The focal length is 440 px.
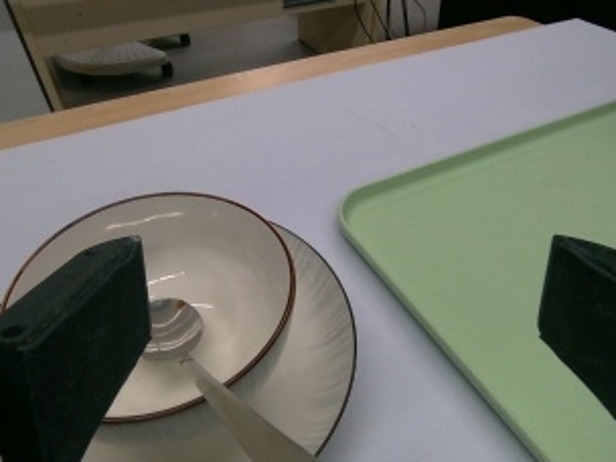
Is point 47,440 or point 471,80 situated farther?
point 471,80

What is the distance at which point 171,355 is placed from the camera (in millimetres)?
199

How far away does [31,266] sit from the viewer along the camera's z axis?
0.591 ft

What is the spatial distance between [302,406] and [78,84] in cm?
185.8

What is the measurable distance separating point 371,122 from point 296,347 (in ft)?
0.836

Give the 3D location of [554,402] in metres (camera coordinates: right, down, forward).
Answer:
(0.121, 0.084, 0.218)

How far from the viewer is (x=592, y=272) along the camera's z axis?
8.0 centimetres

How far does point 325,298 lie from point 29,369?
0.594 feet

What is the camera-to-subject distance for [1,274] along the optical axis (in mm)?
269

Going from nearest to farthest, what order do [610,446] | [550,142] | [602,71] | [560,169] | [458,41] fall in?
[610,446]
[560,169]
[550,142]
[602,71]
[458,41]

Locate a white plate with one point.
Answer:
[315,341]

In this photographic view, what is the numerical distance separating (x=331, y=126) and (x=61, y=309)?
362mm

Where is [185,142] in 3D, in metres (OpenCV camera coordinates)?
(-0.107, -0.077, 0.380)

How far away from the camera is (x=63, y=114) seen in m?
0.448

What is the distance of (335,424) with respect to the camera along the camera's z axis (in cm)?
17.8

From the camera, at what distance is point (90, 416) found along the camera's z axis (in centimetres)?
7.0

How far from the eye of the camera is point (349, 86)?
18.36 inches

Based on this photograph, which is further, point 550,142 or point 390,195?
point 550,142
